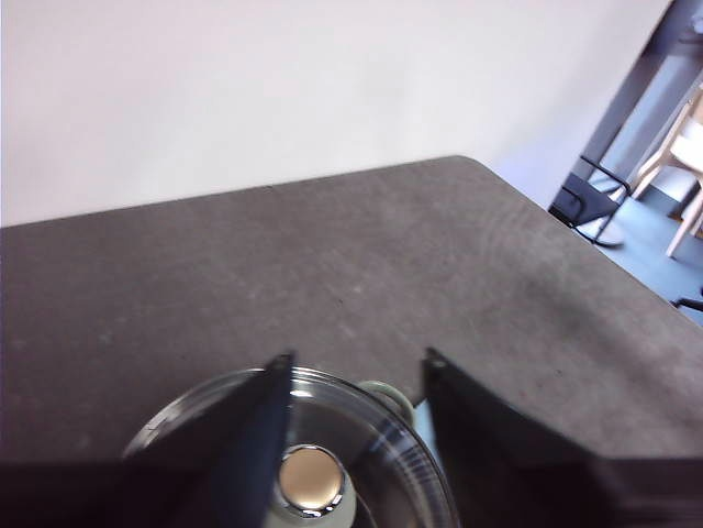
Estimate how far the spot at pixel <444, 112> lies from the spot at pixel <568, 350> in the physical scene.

0.558 meters

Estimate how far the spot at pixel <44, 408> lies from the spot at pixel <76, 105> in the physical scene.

0.358 meters

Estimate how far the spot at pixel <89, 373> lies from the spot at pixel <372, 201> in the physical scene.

0.566 meters

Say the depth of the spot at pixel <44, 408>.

0.492 meters

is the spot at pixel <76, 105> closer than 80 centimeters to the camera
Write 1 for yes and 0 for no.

1

